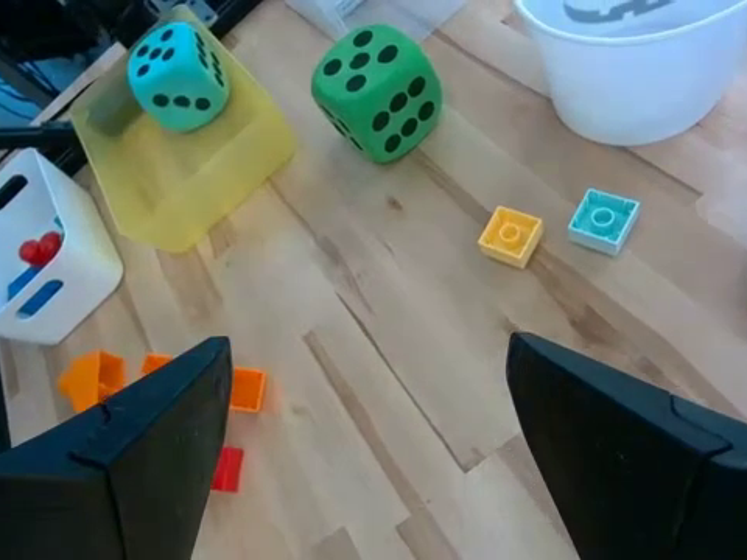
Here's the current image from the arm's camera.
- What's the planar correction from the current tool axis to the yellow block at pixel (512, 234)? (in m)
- 0.113 m to the right, then 0.039 m down
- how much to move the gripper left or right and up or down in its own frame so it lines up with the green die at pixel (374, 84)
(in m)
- 0.020 m to the right, then 0.057 m up
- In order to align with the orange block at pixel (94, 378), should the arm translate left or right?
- left
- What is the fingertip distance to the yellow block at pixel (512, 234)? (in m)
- 0.269 m
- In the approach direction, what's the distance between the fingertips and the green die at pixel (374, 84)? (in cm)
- 30.6 cm
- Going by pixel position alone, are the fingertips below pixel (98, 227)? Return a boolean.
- true
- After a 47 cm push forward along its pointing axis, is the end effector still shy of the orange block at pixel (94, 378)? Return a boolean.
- false
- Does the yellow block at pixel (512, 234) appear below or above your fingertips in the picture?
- above
